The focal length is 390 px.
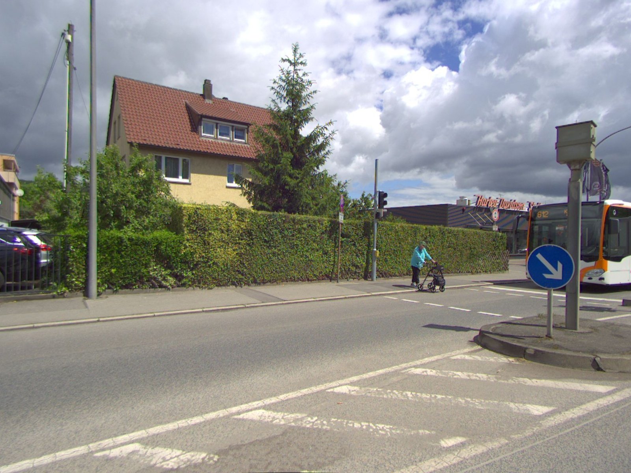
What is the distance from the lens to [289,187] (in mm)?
15987

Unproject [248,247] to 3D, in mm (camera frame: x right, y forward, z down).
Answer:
(-1965, 11174, 305)

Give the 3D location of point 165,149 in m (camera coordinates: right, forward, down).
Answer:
(-8.75, 22.21, -4.86)

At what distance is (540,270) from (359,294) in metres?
5.64

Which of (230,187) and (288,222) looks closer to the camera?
(288,222)

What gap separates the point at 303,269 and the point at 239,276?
2286mm

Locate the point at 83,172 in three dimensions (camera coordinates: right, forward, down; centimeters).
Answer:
(-601, 971, -160)

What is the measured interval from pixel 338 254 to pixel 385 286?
210cm

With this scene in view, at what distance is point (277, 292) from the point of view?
9.94 metres

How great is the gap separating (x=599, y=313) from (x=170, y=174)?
68.2ft

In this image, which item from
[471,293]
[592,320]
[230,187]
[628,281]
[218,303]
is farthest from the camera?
[230,187]

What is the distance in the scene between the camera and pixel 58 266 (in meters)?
8.93

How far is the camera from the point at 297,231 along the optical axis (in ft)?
40.4

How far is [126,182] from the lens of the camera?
954 centimetres

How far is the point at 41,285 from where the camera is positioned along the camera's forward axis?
845 centimetres

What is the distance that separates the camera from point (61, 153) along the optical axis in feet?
31.3

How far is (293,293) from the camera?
33.1ft

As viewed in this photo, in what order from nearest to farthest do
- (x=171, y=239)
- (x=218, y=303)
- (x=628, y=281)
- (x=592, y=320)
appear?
(x=592, y=320)
(x=218, y=303)
(x=171, y=239)
(x=628, y=281)

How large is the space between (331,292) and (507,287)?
246 inches

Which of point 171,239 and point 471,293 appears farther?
point 471,293

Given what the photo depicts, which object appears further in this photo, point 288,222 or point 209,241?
point 288,222

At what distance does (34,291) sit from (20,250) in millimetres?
1212

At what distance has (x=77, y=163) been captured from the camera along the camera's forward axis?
32.8 feet
